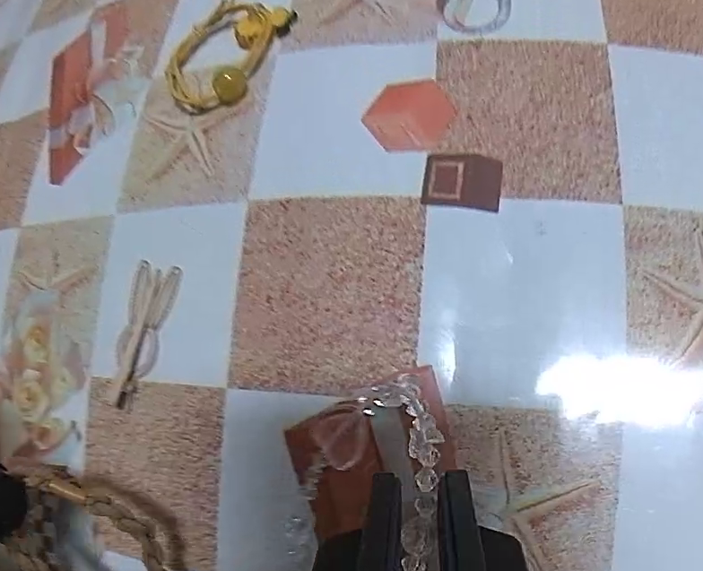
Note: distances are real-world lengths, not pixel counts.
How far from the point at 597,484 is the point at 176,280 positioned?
160 mm

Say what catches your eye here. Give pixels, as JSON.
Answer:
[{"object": "clear bead chain", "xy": [420, 435]}]

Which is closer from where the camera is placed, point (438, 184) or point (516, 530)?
point (516, 530)

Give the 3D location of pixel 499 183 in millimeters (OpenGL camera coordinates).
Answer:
(48, 34, -175)

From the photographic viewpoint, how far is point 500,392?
0.158 m

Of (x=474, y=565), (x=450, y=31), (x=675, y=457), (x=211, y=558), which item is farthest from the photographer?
(x=450, y=31)

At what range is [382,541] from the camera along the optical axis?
9.0 cm

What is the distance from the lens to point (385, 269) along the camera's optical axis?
17.8cm

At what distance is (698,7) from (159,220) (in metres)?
0.234

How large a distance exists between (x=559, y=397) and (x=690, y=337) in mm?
47

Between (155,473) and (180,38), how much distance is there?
0.191 meters

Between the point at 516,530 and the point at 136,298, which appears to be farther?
the point at 136,298

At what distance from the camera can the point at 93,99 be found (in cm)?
24.1

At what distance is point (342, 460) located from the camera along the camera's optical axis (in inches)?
6.53

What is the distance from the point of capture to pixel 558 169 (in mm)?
171

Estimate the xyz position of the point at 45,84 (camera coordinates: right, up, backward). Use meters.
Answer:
(-0.171, 0.115, -0.259)

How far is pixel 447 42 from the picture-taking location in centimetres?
19.5

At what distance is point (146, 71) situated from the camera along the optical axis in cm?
23.5
